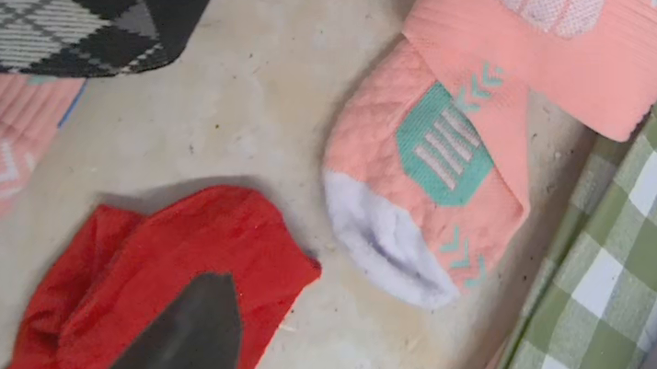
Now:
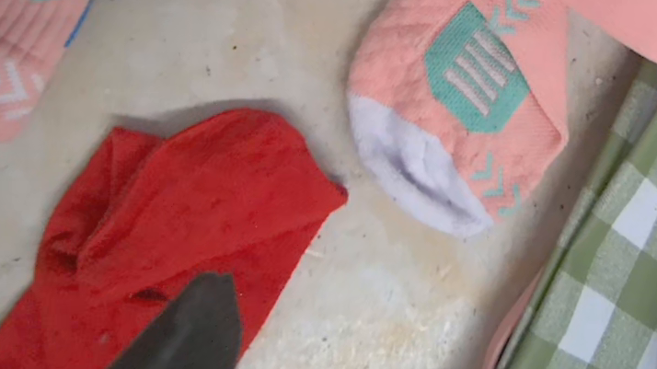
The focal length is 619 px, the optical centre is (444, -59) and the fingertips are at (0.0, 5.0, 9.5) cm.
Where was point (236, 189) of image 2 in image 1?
[215, 264]
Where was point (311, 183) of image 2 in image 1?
[286, 257]
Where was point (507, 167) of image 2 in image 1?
[473, 239]
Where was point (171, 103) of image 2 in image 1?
[155, 181]
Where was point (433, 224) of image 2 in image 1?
[403, 297]
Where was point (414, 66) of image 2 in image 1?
[386, 143]
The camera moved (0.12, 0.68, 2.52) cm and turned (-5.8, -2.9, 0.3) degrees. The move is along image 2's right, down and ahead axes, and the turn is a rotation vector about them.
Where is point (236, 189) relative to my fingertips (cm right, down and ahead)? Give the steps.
Same point in image 1: (215, 264)
Lens distortion: small
With the camera's turn undone = (215, 264) rotated by (5.8, 2.9, -0.3) degrees = (261, 185)
Disparity in x = 261 - 236 = 25 px
Pixels from centre = 261 - 444 = -183 px
Depth = (focal length × move right - pixels from centre × move ahead) / disparity = (619 × 0.12 - (-183) × 2.52) / 25 = (74.28 - (-461.16)) / 25 = 535.44 / 25 = 21.4 cm
Right of the camera ≈ -7.2 cm
Down from the camera ≈ 8.0 cm
Offset = (right, down, depth) - fingertips = (-7.2, 8.0, 21.4) - (0.0, 5.0, 9.5) = (-7.2, 3.0, 11.9) cm
Would the fingertips close on that exact spot? no
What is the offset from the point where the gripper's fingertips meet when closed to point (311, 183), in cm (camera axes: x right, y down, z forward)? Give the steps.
Same point in image 1: (286, 257)
Lens distortion: small
With the camera's turn undone = (286, 257) rotated by (5.8, 2.9, -0.3) degrees = (327, 179)
Disparity in x = 327 - 311 = 16 px
Pixels from centre = 327 - 444 = -117 px
Depth = (focal length × move right - pixels from centre × move ahead) / disparity = (619 × 0.12 - (-117) × 2.52) / 16 = (74.28 - (-294.84)) / 16 = 369.12 / 16 = 23.1 cm
Right of the camera ≈ -5.0 cm
Down from the camera ≈ 8.4 cm
Offset = (right, down, depth) - fingertips = (-5.0, 8.4, 23.1) - (0.0, 5.0, 9.5) = (-5.0, 3.4, 13.6) cm
Would the fingertips close on that exact spot? no
